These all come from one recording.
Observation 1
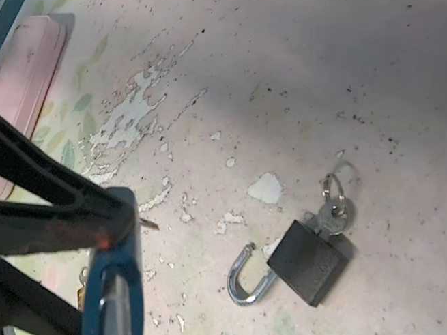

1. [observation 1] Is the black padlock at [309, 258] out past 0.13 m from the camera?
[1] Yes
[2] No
1
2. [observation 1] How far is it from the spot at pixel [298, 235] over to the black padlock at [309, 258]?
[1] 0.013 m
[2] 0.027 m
1
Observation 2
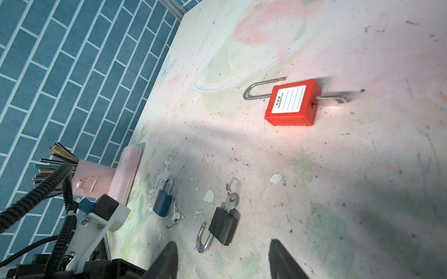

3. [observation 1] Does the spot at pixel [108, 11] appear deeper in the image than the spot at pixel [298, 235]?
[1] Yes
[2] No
1
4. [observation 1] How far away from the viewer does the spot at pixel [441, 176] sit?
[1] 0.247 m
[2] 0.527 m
1
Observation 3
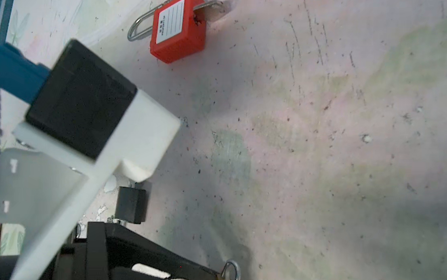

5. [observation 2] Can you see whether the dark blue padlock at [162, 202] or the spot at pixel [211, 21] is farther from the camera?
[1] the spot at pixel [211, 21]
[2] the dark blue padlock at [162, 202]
1
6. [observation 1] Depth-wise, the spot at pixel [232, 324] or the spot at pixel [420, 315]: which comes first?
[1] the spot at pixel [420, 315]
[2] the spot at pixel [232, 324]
1
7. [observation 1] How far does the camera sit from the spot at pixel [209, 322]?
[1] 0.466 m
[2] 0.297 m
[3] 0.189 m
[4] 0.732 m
2
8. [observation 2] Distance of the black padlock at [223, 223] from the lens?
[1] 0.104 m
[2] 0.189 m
2
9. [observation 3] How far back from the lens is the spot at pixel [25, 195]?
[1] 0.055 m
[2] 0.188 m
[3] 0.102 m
3
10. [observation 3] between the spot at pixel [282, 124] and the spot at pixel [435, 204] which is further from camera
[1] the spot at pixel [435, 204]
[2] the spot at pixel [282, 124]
2
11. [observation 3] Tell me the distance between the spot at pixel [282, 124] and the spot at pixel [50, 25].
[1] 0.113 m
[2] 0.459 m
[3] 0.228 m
2
